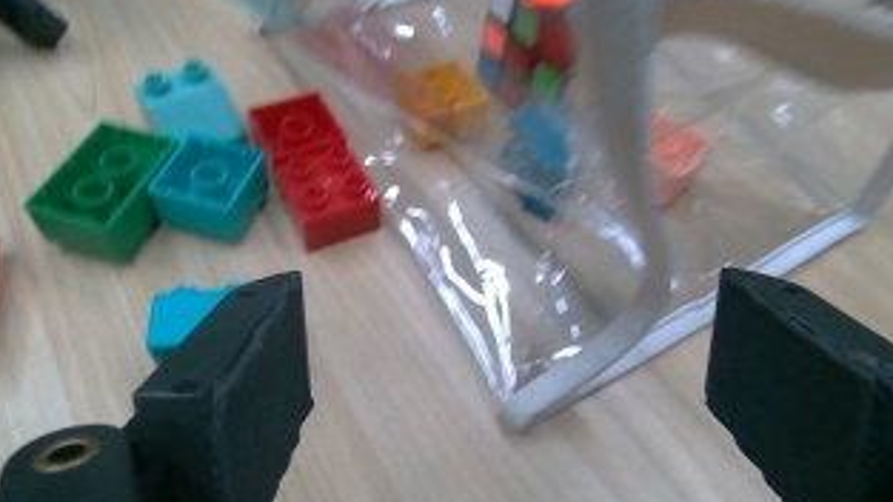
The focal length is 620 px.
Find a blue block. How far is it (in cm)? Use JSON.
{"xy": [209, 181], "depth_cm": 23.7}
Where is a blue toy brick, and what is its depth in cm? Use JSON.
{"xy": [186, 101], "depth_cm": 24.3}
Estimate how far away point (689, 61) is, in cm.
34.8
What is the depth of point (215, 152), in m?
0.239
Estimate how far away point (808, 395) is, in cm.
7.7
